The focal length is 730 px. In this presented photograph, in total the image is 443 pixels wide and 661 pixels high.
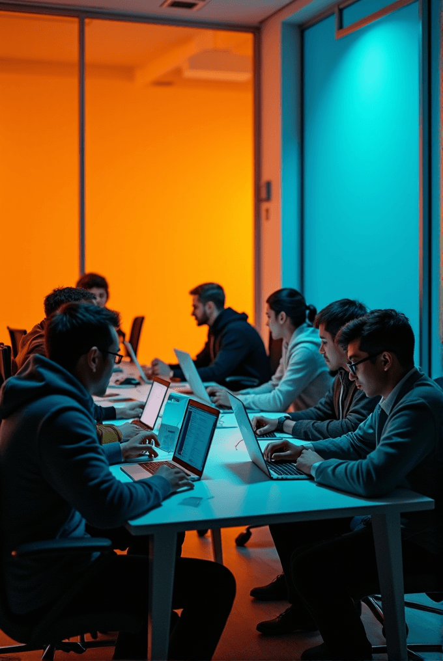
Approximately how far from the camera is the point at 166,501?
6.95ft

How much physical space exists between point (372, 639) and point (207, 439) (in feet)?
3.57

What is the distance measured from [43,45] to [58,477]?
519 centimetres

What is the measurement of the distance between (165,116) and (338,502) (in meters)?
5.04

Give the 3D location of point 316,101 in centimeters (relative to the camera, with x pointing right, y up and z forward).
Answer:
(79, 190, 608)

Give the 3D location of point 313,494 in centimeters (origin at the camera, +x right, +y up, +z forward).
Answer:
(27, -49, 217)

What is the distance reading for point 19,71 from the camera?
6043mm

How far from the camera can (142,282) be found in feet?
21.1

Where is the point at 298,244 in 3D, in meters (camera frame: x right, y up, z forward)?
(0.67, 0.75, 6.40)

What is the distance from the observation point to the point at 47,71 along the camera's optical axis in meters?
6.13

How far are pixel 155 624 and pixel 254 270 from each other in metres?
5.09

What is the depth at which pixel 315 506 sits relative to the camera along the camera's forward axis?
6.73ft

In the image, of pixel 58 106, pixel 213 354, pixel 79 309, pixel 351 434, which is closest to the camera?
pixel 79 309

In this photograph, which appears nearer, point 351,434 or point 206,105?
point 351,434

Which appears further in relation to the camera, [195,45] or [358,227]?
[195,45]

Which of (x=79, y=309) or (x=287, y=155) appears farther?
(x=287, y=155)

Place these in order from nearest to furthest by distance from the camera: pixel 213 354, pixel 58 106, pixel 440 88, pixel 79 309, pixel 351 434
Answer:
pixel 79 309, pixel 351 434, pixel 440 88, pixel 213 354, pixel 58 106

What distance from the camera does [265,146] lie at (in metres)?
6.62

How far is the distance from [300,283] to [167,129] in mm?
1800

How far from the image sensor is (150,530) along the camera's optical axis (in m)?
1.91

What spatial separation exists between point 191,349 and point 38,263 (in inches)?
60.1

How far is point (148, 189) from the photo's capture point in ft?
21.0

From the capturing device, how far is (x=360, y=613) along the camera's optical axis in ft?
8.86
